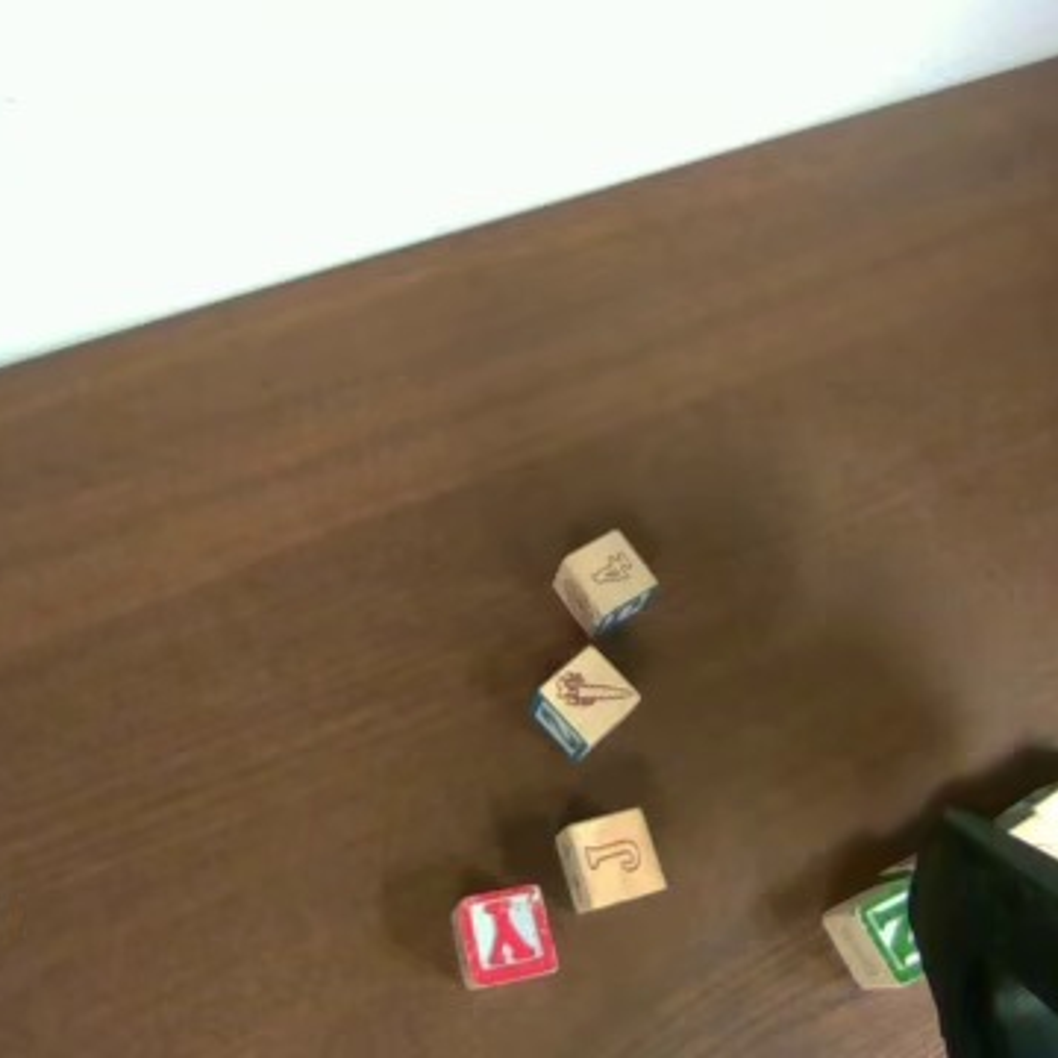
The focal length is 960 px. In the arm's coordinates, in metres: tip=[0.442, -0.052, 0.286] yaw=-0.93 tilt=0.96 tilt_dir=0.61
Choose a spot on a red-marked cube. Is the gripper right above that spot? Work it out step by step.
Red-marked cube: pixel (504, 938)
Going straight down, the gripper lands at: (401, 1004)
Gap right in the picture ~ 0.036 m
Gap up in the picture ~ 0.021 m
Picture right, in the arm's axes = (cos(yaw), sin(yaw)) = (cos(-0.93), sin(-0.93)) = (0.598, -0.802)
Picture up, in the arm's axes = (-sin(yaw), cos(yaw)) = (0.802, 0.598)
Move = gap right * picture right + gap up * picture up = 0.036 * (0.598, -0.802) + 0.021 * (0.802, 0.598) = (0.038, -0.016) m
New position = tip + move = (0.442, -0.052) + (0.038, -0.016) = (0.480, -0.068) m
Length of the move = sqrt(0.038**2 + (-0.016)**2) = 0.041 m
Lined up (within 0.02 m)? 0.041 >= 0.02, so no
